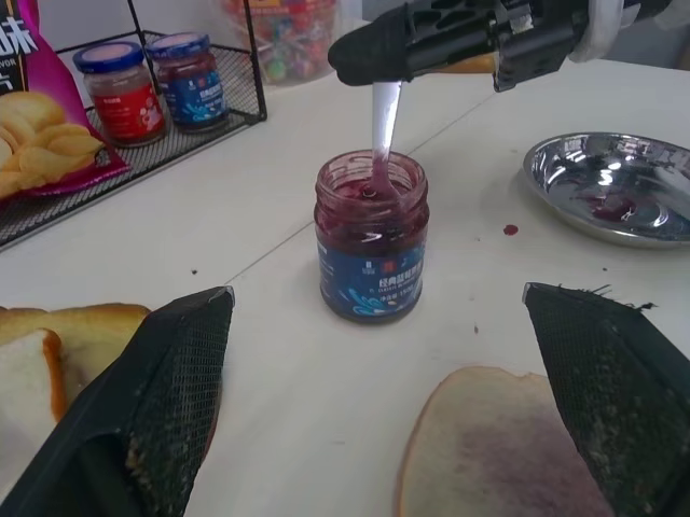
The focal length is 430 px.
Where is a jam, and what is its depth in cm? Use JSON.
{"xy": [370, 234], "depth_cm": 20.0}
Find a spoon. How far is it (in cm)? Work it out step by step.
Pixel: (386, 92)
Opposite edges: (381, 197), (384, 83)
Size in the image = sqrt((384 - 381)**2 + (197 - 83)**2) = 114 px
True size ~ 5.4 cm
Depth = focal length * true size / size in the image = 430 * 5.4 / 114 = 20.4 cm
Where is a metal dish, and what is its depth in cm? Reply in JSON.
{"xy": [619, 187], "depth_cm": 31.7}
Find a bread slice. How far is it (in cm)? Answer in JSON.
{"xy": [492, 452], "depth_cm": 16.8}
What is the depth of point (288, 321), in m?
0.245
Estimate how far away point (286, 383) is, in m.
0.214
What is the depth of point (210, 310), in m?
0.087
